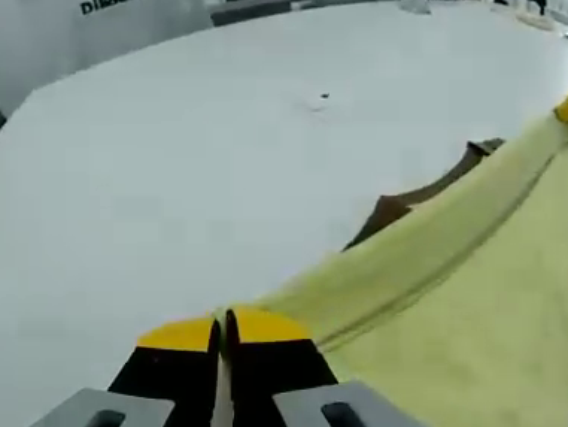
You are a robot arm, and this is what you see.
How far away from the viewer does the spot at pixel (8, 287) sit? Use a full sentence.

The distance from the camera to the spot at pixel (8, 287) is 159 mm.

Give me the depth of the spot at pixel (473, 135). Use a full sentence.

The camera's distance to the spot at pixel (473, 135) comes out to 255 mm.

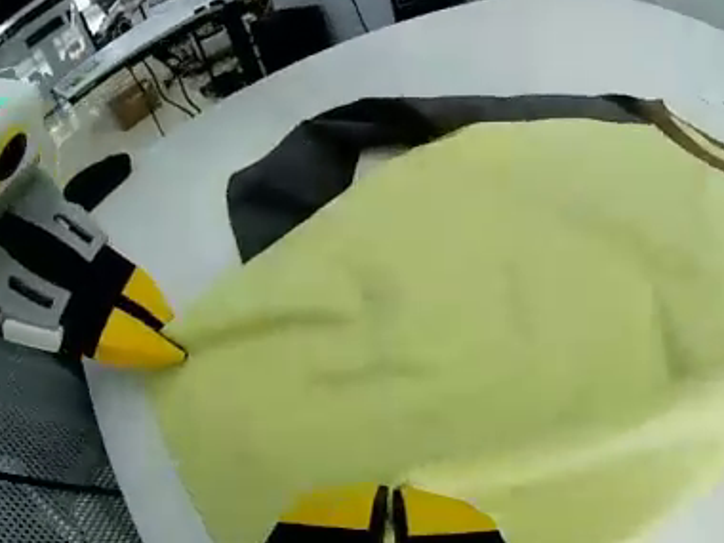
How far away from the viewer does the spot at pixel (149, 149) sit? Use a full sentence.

The distance from the camera to the spot at pixel (149, 149) is 419 mm.

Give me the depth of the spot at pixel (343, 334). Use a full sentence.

The camera's distance to the spot at pixel (343, 334) comes out to 179 mm.

